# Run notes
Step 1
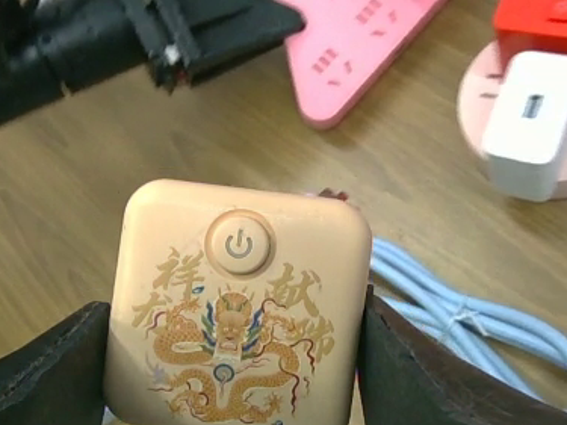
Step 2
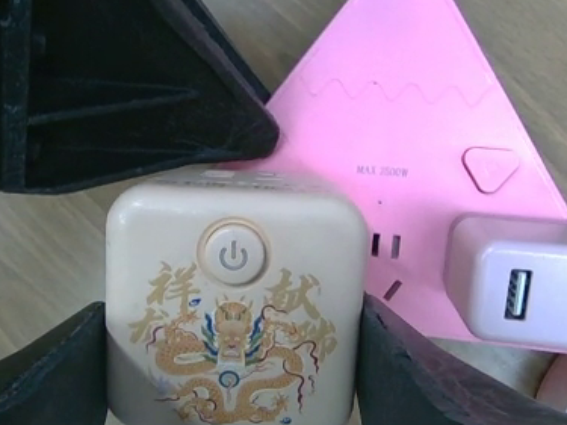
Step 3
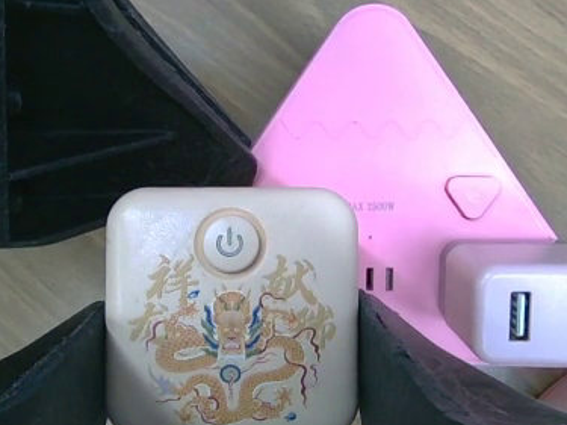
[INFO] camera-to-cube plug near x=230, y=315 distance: 13 centimetres
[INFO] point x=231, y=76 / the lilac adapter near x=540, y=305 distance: 15 centimetres
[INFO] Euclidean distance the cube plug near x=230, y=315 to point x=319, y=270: 2 centimetres
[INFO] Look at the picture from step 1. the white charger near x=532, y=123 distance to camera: 28 centimetres
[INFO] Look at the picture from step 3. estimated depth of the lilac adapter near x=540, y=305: 16 centimetres
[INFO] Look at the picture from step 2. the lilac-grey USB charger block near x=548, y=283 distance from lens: 15 centimetres
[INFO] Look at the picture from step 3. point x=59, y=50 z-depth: 12 centimetres
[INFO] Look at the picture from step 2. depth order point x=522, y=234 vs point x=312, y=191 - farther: point x=522, y=234
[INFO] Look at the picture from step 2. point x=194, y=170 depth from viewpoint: 18 centimetres
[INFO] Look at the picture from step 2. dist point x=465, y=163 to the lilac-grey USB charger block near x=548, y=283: 5 centimetres
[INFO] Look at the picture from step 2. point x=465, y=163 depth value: 18 centimetres
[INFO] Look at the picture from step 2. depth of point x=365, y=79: 19 centimetres
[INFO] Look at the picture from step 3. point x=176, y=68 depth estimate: 16 centimetres
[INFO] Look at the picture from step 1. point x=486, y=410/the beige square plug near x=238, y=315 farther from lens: the beige square plug near x=238, y=315
